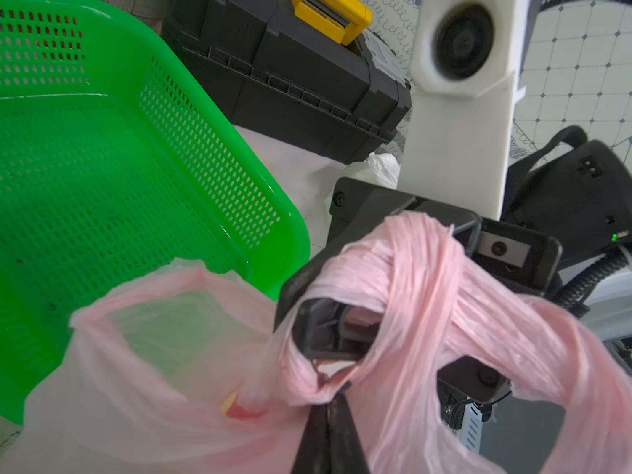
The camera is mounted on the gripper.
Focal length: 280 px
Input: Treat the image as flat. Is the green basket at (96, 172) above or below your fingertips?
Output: above
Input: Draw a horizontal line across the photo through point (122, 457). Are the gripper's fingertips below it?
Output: no
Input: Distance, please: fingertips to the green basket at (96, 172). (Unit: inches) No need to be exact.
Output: 15
